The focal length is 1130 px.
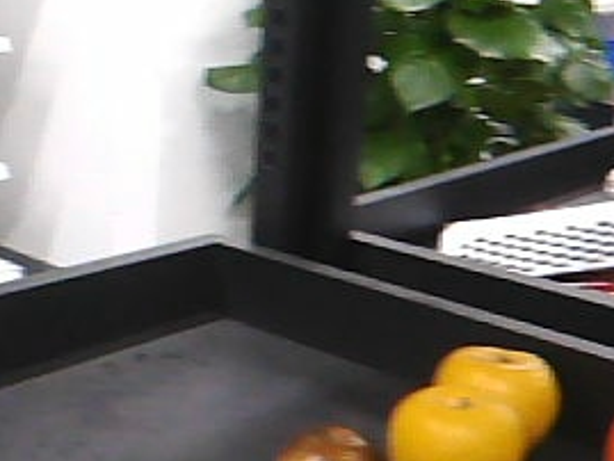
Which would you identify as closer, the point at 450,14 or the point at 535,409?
the point at 535,409

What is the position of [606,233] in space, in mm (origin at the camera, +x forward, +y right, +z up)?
(1232, 308, -5)

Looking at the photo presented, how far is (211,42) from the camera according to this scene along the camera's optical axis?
2722 millimetres

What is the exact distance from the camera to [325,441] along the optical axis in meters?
0.75

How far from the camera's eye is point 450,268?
1.02 meters

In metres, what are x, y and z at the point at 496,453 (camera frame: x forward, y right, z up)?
(0.703, 0.114, -0.136)

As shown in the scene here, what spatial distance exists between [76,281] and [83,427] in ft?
0.52

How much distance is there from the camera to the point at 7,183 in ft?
10.14

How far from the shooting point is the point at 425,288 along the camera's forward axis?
1.04m

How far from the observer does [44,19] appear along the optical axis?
111.90 inches

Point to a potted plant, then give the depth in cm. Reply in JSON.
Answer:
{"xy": [455, 19], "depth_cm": 241.9}

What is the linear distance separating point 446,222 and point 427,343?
43.8cm

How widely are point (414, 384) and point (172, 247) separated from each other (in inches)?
9.89

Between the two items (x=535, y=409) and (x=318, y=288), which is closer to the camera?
(x=535, y=409)

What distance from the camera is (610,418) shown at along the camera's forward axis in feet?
2.72

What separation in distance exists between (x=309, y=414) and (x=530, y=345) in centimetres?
17.0

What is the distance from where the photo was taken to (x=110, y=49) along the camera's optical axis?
8.857ft

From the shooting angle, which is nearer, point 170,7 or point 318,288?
point 318,288
